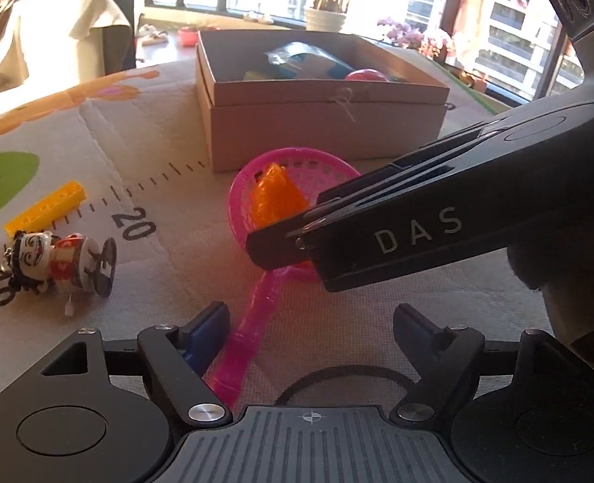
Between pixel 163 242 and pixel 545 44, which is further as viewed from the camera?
pixel 545 44

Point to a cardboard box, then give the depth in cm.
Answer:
[323, 126], 24.7 cm

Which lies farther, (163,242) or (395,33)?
(395,33)

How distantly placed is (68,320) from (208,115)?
0.163 metres

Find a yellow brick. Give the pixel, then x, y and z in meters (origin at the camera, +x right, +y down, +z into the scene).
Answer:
(46, 208), at (-0.163, -0.019, 0.187)

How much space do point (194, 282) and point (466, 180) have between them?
0.148m

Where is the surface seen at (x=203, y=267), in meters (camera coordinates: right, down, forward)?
(-0.050, 0.014, 0.186)

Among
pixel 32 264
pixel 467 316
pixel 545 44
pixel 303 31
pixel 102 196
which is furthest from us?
pixel 545 44

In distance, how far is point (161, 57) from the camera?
7.391ft

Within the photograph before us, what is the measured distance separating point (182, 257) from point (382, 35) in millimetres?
1880

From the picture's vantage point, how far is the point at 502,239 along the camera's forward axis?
0.060 m

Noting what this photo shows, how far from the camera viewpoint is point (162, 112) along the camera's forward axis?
1.040 feet

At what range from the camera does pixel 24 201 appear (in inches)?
8.07

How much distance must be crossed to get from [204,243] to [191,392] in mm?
138

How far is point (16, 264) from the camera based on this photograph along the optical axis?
13.7 centimetres

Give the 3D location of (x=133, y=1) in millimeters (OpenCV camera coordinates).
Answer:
(-713, -1011, 1139)

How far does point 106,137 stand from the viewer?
0.276 m

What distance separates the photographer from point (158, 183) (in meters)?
0.235

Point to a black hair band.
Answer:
(348, 379)

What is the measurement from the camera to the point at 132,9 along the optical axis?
1.160m

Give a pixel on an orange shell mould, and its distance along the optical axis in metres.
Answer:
(273, 194), 0.162 metres
